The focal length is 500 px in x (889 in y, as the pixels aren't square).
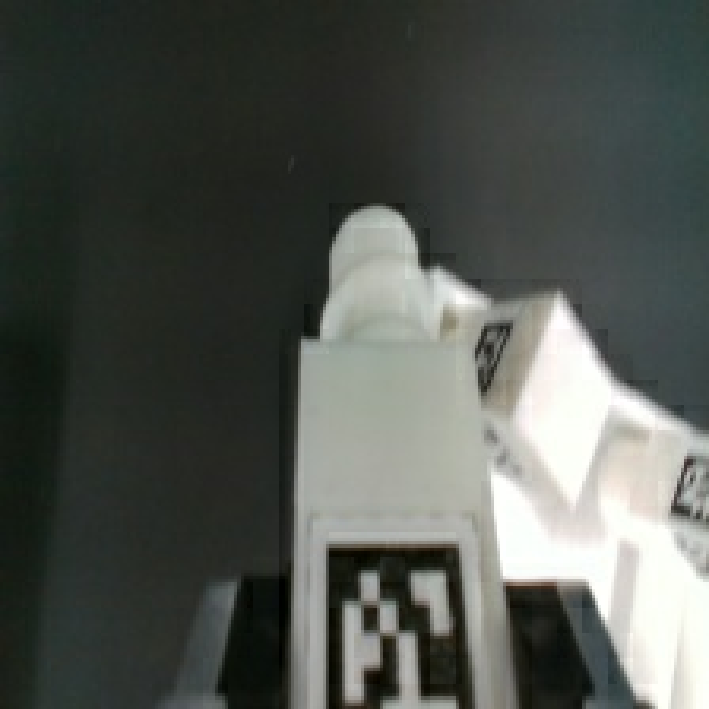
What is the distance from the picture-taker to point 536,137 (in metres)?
0.269

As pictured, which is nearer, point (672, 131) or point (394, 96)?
point (394, 96)

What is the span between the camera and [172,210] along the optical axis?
0.218 metres

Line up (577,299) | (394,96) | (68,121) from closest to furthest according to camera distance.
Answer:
(68,121)
(394,96)
(577,299)

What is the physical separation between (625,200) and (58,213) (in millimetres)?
286

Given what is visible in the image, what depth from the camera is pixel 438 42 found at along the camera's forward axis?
0.828 ft

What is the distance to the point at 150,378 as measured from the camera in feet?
0.710

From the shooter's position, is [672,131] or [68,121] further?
[672,131]

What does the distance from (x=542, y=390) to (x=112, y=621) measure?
18.2 centimetres

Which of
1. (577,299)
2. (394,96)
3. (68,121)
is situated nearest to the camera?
(68,121)

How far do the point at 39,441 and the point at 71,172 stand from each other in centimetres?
6.3

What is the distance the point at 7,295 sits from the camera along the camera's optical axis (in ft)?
0.660

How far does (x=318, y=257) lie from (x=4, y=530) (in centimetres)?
14.4

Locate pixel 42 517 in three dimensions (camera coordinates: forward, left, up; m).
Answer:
(0.205, 0.130, -0.039)

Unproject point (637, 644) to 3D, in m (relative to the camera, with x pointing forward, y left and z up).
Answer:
(0.289, -0.160, -0.096)

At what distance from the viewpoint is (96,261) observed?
0.689ft

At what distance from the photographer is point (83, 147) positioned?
0.684 ft

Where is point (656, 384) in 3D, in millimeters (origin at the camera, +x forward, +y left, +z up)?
(295, -174, -12)

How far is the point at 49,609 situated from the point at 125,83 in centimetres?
12.7

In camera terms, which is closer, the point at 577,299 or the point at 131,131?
the point at 131,131

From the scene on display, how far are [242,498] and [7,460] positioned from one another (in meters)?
0.093

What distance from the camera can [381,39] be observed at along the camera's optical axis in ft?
0.798

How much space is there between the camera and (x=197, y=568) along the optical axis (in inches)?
8.76
